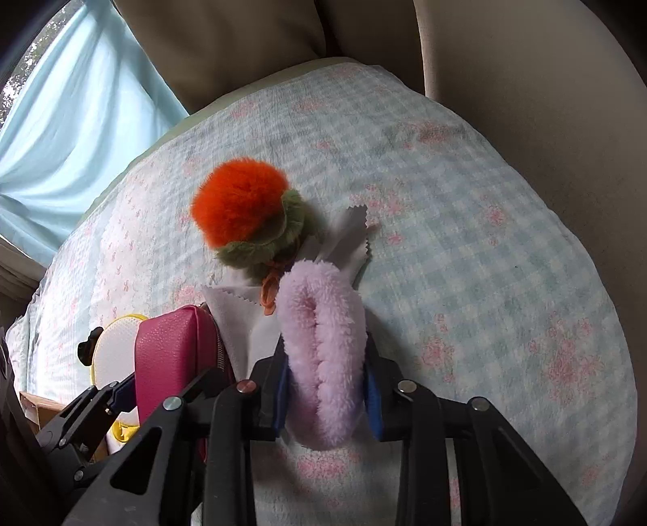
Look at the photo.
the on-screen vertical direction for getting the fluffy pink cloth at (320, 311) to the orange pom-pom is up
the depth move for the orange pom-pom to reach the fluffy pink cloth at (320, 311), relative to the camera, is closer
